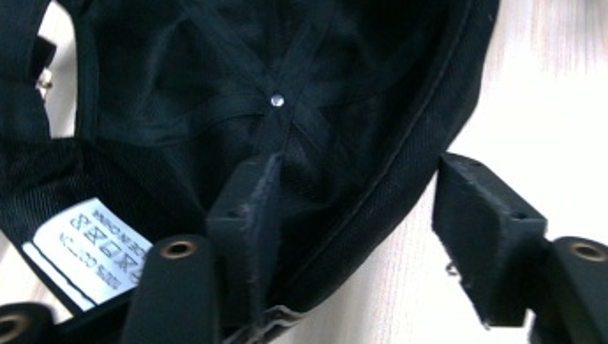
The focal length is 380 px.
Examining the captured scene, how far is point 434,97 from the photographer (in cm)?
9.1

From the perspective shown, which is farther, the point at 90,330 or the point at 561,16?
the point at 561,16

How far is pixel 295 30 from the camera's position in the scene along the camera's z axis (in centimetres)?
19.0

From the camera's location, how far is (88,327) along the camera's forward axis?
0.215 ft

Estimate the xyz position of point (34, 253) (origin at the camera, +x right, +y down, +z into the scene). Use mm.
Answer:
(-66, 20, 97)

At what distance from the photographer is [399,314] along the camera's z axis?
16.3 cm

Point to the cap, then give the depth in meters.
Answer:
(215, 53), 0.192 meters

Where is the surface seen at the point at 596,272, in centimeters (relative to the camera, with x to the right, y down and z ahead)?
(4.7, 1.6, 5.9)

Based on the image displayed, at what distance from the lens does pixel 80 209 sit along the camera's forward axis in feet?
0.367

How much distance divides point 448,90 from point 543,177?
11.2 centimetres

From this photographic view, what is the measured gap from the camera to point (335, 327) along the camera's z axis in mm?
165

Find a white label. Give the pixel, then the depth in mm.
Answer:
(92, 253), 99 mm

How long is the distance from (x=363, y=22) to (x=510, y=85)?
8.1 cm

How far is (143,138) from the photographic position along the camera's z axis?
191 millimetres

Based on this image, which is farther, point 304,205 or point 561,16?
point 561,16

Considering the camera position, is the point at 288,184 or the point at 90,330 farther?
the point at 288,184

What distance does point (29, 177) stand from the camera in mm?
111

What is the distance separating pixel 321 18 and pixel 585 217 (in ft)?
0.508
